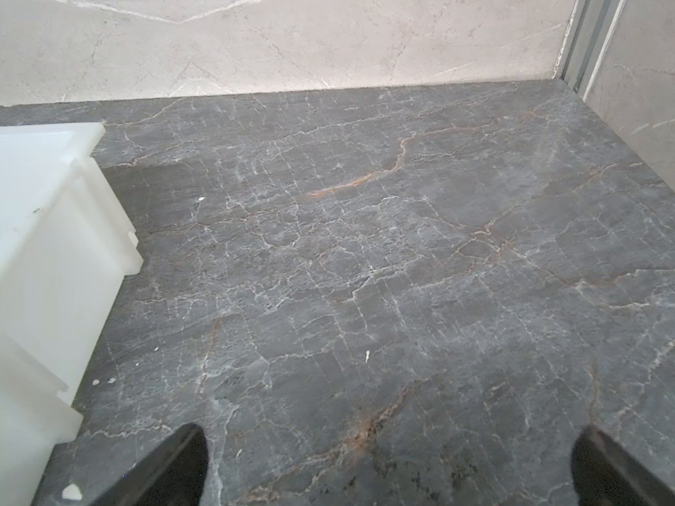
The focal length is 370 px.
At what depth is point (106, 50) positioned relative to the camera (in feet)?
1.338

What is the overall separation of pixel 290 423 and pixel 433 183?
0.192m

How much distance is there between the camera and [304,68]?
420mm

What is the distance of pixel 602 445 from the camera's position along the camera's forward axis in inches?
3.06

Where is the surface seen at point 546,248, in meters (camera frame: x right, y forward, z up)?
(0.142, 0.237, 0.002)

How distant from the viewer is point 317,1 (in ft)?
1.232

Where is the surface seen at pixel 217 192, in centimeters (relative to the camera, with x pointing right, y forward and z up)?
(-8.9, 30.3, 4.5)

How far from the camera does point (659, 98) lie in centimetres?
31.8

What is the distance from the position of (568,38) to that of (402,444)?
0.455 meters

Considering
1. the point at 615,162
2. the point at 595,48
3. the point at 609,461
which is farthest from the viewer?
the point at 595,48

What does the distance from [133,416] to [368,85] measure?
373 mm

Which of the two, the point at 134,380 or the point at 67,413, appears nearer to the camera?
the point at 67,413

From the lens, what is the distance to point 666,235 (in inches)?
9.15

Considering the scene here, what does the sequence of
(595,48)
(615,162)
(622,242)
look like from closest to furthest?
1. (622,242)
2. (615,162)
3. (595,48)

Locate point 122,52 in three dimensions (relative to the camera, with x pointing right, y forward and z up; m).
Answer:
(-0.216, 0.410, 0.195)

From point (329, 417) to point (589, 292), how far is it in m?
0.167

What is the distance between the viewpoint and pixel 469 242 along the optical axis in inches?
9.74

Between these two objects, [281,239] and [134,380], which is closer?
[134,380]

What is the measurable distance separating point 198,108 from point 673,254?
422 millimetres

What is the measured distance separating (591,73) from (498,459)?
1.431 ft

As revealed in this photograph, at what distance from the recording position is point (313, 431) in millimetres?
184

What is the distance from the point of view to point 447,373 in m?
0.193

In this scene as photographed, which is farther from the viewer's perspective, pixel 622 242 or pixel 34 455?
pixel 622 242
